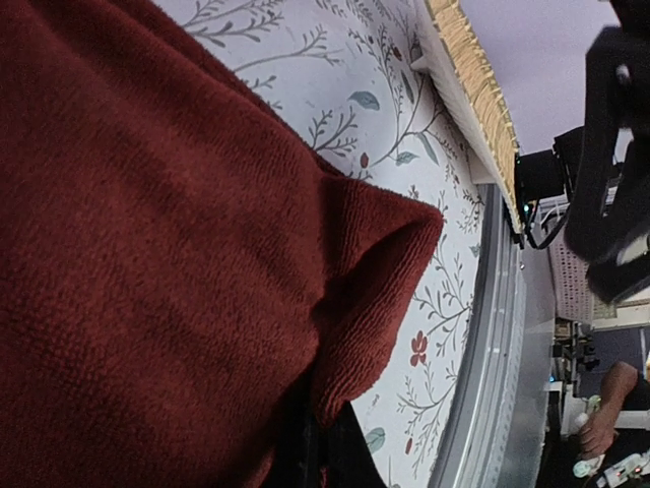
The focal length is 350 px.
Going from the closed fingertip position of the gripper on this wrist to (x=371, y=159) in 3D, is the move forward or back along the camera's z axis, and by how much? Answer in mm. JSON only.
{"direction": "forward", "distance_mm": 59}

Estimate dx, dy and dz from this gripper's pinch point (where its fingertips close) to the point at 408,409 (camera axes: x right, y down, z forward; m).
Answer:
(0.041, 0.029, 0.054)

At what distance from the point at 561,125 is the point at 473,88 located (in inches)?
15.62

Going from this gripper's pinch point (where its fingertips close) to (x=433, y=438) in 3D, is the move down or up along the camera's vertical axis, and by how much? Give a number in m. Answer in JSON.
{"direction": "down", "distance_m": 0.058}

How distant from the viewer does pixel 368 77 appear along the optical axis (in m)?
0.165

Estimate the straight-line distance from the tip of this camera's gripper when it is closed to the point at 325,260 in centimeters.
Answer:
4.6

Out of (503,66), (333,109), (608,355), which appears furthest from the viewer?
(608,355)

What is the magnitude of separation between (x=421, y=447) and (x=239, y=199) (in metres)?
0.157

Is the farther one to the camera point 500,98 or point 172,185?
point 500,98

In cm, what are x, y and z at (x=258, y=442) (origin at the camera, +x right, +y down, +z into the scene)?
(-1.5, 4.8, 7.2)

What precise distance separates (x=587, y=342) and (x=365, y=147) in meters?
3.522

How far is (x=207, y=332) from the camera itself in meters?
0.068

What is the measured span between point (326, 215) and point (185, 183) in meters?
0.047

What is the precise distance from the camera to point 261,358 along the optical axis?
7.7cm

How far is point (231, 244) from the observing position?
0.078 m

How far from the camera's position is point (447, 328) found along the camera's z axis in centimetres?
18.9

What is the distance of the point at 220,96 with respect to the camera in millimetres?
79

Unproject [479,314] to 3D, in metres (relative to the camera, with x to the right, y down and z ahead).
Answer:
(0.131, 0.062, 0.263)

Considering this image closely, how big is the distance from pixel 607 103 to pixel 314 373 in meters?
0.127

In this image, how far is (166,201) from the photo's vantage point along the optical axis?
6.5 cm

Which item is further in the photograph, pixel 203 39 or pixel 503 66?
pixel 503 66

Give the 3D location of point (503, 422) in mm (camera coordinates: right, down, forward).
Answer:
(169, 171, 262)

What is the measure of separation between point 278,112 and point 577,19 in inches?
22.52

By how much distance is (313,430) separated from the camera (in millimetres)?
76

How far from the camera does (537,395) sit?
437 mm

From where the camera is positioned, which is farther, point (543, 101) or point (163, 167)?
point (543, 101)

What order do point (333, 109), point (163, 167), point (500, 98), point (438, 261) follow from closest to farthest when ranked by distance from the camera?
1. point (163, 167)
2. point (333, 109)
3. point (438, 261)
4. point (500, 98)
